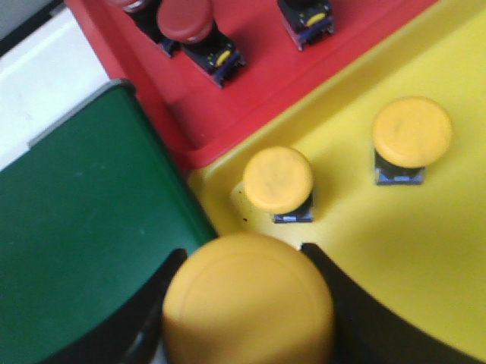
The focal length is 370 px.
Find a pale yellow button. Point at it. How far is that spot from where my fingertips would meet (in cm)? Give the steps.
Where the fingertips would meet: at (250, 275), depth ≈ 11.7 cm
Pale yellow button: at (277, 174), depth ≈ 20.2 cm
Ahead = object depth - fingertip depth = 20.2 - 11.7 = 8.5 cm
Right of the fingertips ≈ 1.7 cm
Down from the fingertips ≈ -3.1 cm
Distance = √(ahead² + right² + down²) = √(8.5² + 1.7² + (-3.1)²) = 9.2 cm
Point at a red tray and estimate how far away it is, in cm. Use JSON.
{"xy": [201, 119], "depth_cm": 30.4}
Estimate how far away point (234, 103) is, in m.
0.301
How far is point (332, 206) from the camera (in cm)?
26.5
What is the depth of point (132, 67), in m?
0.316
